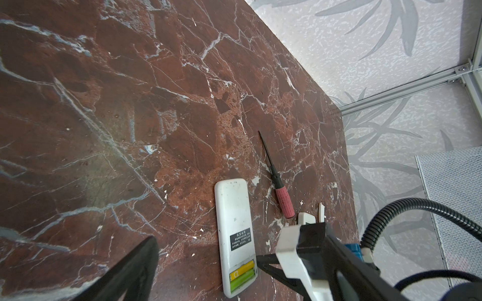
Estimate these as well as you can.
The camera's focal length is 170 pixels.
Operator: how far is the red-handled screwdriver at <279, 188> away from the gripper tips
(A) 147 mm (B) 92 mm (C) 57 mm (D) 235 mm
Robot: D
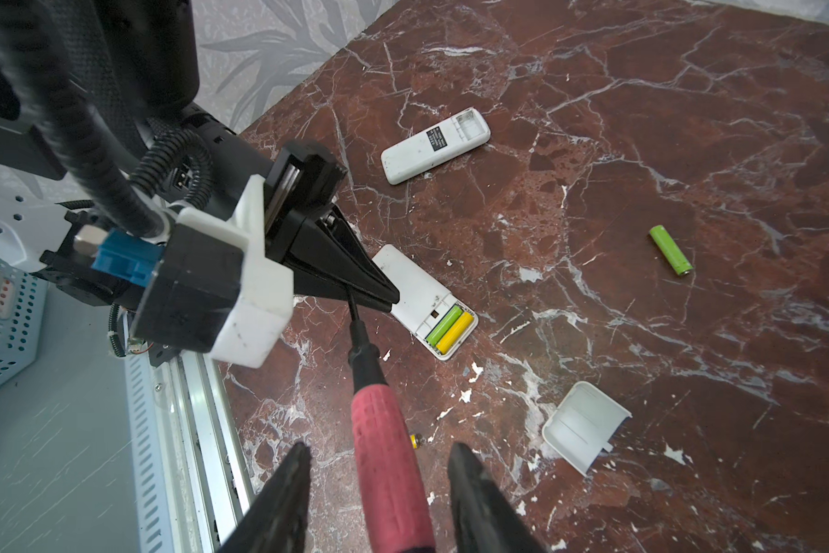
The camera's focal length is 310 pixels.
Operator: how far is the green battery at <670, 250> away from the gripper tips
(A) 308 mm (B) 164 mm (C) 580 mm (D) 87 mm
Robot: A
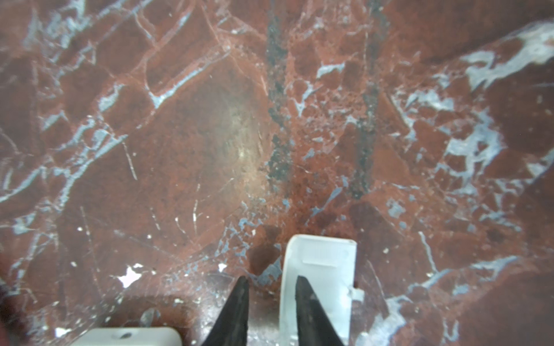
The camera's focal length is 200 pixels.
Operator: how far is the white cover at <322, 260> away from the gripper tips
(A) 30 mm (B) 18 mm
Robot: A
